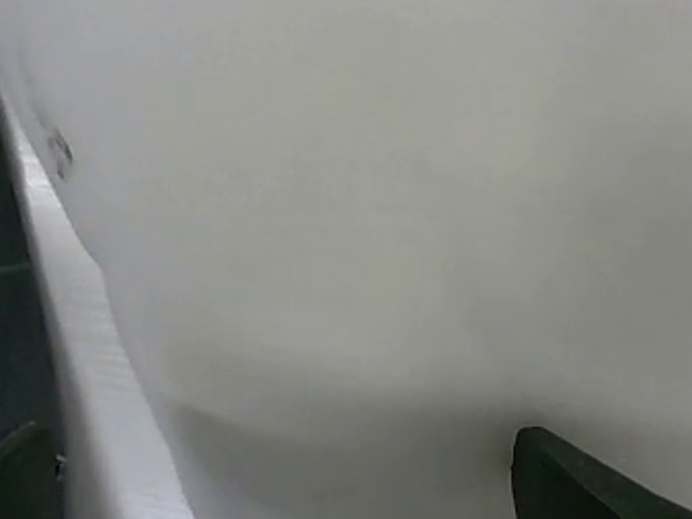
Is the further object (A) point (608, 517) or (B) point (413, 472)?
(B) point (413, 472)

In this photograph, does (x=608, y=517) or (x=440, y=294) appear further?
(x=440, y=294)

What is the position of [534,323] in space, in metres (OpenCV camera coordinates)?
(0.033, 0.011, 0.141)

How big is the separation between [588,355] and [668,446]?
21 mm

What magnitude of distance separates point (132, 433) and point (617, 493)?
0.26 meters

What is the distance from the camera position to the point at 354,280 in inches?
5.90

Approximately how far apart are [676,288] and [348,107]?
0.06 metres

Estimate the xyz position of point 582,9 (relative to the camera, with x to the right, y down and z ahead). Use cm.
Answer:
(3.6, -3.8, 12.9)

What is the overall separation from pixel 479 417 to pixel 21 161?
0.25m

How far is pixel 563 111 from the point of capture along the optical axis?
0.435ft

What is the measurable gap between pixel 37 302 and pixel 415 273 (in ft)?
0.76

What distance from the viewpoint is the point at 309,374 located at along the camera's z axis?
15.6 centimetres

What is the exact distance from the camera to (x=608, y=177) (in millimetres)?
132

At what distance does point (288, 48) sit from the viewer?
0.14 meters

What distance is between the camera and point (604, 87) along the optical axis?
13.0 cm

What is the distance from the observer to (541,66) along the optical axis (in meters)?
0.13

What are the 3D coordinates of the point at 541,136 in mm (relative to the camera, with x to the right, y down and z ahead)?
(31, -20, 134)

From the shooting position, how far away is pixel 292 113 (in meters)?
0.15

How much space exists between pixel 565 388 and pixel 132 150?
9.5cm

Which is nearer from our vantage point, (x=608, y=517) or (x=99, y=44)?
(x=608, y=517)

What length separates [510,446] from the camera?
150 millimetres
